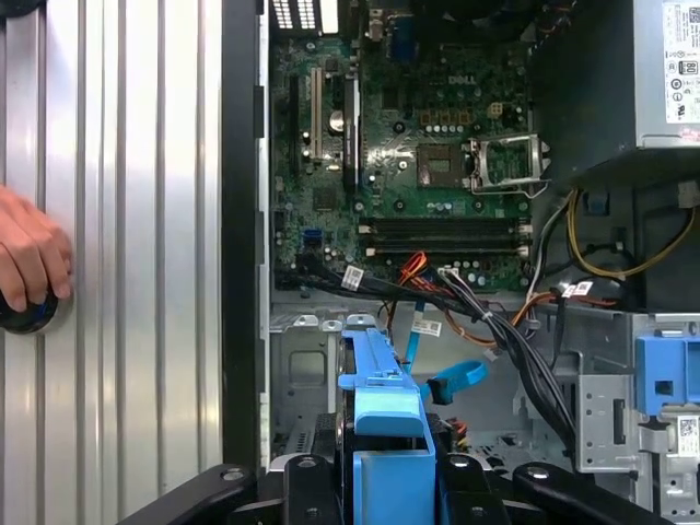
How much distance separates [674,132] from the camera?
0.902ft

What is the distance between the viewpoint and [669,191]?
381 millimetres

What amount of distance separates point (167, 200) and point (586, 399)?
395 mm

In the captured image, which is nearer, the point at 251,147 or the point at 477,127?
the point at 251,147

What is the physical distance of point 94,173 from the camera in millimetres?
430

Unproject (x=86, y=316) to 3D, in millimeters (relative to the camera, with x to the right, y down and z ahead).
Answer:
(-259, 49, 428)

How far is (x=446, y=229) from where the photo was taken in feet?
1.330

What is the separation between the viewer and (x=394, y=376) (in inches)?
5.49

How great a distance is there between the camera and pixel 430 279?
37.0 centimetres

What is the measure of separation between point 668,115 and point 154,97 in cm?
43.6

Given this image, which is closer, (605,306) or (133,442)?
(605,306)

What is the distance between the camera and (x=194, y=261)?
1.414 ft

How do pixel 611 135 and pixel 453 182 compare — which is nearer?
pixel 611 135

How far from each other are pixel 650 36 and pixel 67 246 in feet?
1.664

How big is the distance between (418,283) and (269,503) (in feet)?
0.901

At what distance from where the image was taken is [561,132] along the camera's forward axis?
0.369 metres

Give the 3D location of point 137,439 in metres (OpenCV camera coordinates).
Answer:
(-0.208, 0.170, 0.426)

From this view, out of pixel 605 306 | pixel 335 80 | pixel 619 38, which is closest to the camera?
pixel 619 38

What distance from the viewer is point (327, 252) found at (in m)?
0.407

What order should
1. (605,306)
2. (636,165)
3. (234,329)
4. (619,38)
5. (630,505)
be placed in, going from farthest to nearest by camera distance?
(605,306)
(636,165)
(619,38)
(234,329)
(630,505)

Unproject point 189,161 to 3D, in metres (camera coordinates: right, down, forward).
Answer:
(-0.158, -0.106, 0.433)

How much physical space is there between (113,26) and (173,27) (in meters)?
0.061

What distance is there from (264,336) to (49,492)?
1.140ft
